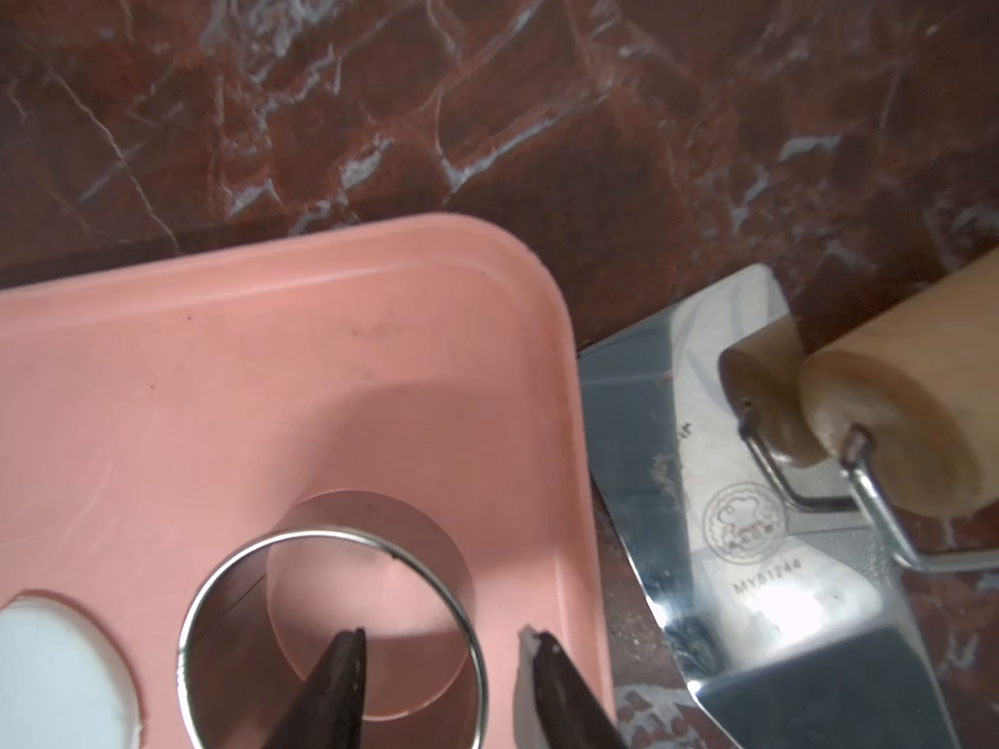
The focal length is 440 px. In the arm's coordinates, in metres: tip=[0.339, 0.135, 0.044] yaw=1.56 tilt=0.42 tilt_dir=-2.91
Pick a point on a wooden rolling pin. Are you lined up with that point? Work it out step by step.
Wooden rolling pin: at (957, 376)
Going straight down, the gripper lands at: (456, 579)
Gap right in the image ≈ 0.096 m
Gap up in the image ≈ 0.056 m
Image right, in the arm's axes = (cos(yaw), sin(yaw)) = (cos(1.56), sin(1.56)) = (0.011, 1.000)
Image up, in the arm's axes = (-sin(yaw), cos(yaw)) = (-1.000, 0.011)
Move = gap right × image right + gap up × image up = 0.096 × (0.011, 1.000) + 0.056 × (-1.000, 0.011) = (-0.055, 0.097) m
Goal = tip + move = (0.339, 0.135) + (-0.055, 0.097) = (0.284, 0.232) m
Distance to move = √((-0.055)² + 0.097²) = 0.112 m
Lined up (within 0.02 m)? 0.112 ≥ 0.02, so no
